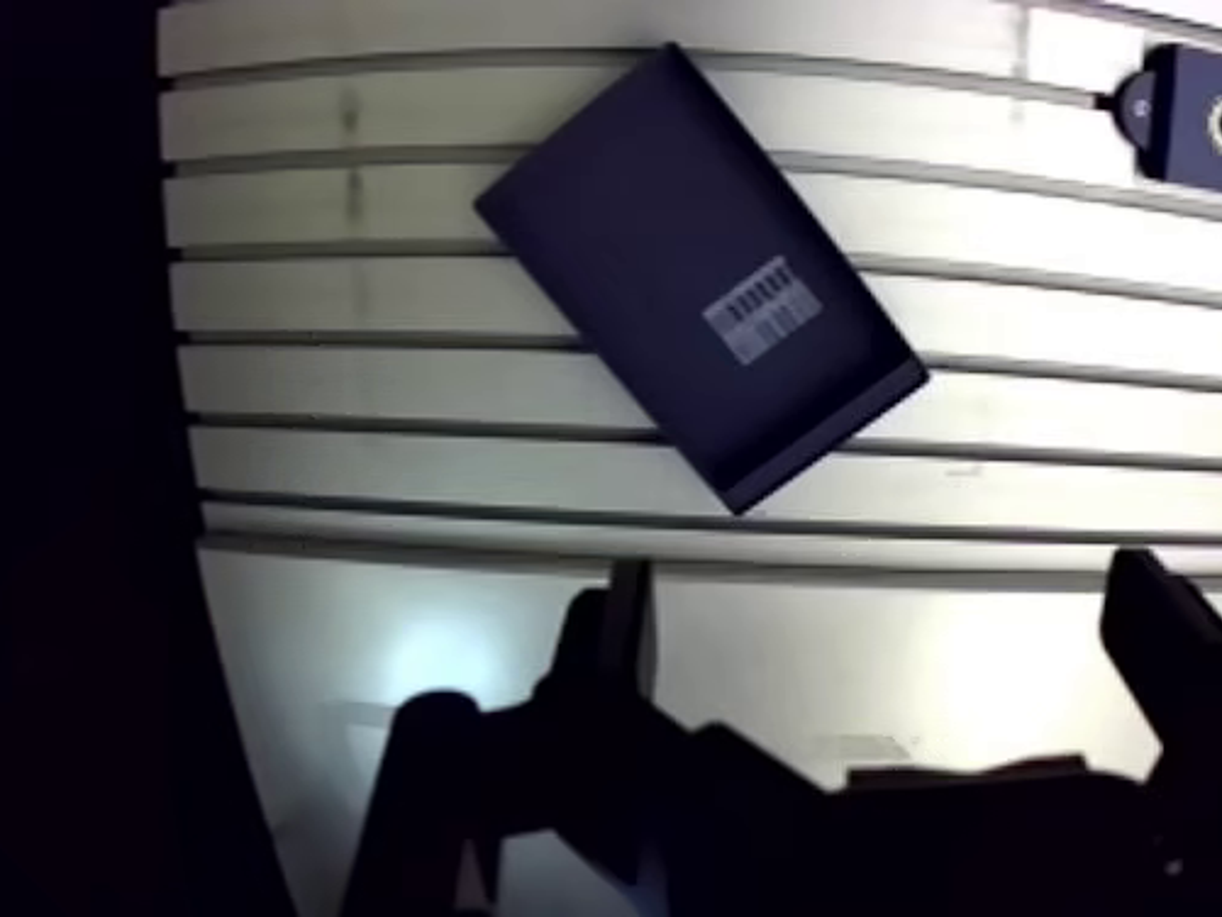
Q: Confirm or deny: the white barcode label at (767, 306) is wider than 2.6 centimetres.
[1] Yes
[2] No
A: 1
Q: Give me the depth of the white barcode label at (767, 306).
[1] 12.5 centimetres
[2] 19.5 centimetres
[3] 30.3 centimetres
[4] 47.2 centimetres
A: 4
